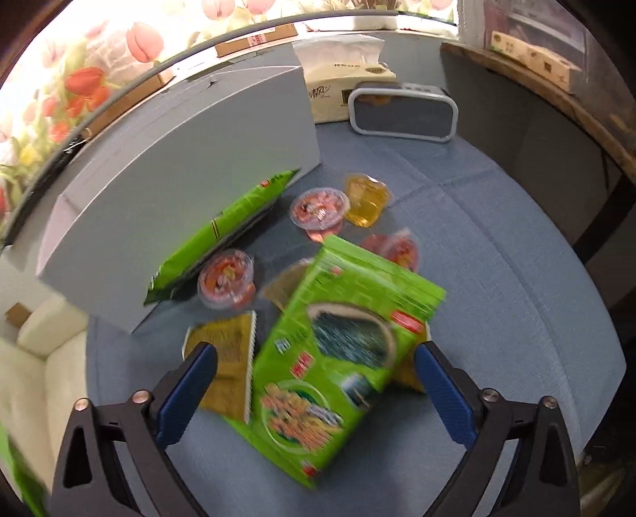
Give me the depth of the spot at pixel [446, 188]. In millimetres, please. ~213 millimetres
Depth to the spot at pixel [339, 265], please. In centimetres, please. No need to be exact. ~13 centimetres
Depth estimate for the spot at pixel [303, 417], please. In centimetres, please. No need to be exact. ~12 centimetres
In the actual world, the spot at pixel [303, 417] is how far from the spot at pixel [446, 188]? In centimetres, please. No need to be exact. ~24 centimetres
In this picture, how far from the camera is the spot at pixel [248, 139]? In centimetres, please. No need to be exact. ~18 centimetres
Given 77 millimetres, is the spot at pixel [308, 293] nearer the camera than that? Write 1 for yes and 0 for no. 0
